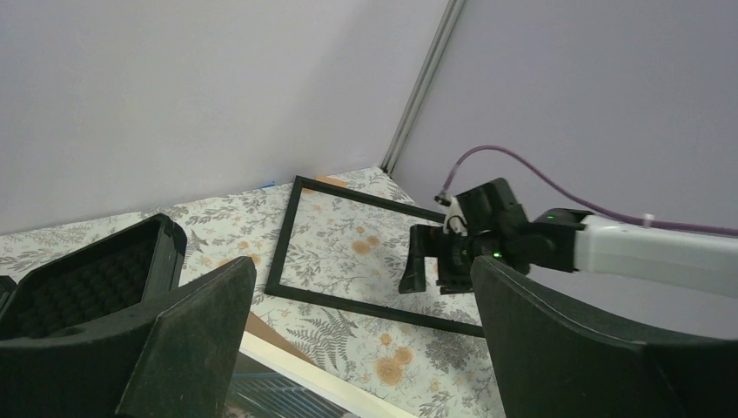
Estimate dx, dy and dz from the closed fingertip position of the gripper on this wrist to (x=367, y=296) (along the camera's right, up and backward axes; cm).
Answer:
(-0.4, -13.4, -53.6)

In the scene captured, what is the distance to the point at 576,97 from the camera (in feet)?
2.317

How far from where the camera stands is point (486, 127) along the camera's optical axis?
0.851 metres

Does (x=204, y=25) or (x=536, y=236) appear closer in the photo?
(x=536, y=236)

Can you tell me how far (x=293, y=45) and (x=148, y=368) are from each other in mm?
662

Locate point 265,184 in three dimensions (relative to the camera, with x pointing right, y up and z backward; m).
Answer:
(-0.234, 0.065, -0.834)

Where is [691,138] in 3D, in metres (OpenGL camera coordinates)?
(0.522, 0.121, -0.602)

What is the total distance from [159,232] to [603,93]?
748 millimetres

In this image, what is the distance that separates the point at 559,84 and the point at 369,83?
38.5 centimetres

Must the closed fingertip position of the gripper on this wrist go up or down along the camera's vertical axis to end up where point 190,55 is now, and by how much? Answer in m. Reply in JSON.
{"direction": "up", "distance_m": 0.251}

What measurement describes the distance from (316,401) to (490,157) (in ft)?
2.067

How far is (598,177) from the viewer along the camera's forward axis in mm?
712

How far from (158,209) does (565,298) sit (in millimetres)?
735

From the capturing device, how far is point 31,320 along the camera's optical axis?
408 mm

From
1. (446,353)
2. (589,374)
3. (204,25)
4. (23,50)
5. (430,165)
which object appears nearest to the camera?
(589,374)

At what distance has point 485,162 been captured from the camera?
2.873 ft

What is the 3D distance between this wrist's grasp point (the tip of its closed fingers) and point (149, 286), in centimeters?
30.9

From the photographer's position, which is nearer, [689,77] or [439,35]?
[689,77]

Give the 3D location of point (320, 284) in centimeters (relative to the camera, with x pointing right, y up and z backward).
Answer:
(-9.0, -12.7, -67.2)

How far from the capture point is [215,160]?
704 mm

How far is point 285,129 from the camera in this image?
0.764 meters

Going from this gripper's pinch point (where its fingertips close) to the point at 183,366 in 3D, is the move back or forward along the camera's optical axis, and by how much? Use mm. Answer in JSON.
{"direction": "back", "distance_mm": 58}

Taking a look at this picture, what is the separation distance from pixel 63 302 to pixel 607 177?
86.1 centimetres

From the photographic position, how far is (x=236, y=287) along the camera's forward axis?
0.127 metres

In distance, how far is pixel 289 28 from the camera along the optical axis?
61.8 centimetres

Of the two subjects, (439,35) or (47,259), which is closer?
(47,259)

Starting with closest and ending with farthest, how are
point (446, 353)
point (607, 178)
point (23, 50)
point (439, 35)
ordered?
1. point (23, 50)
2. point (446, 353)
3. point (607, 178)
4. point (439, 35)
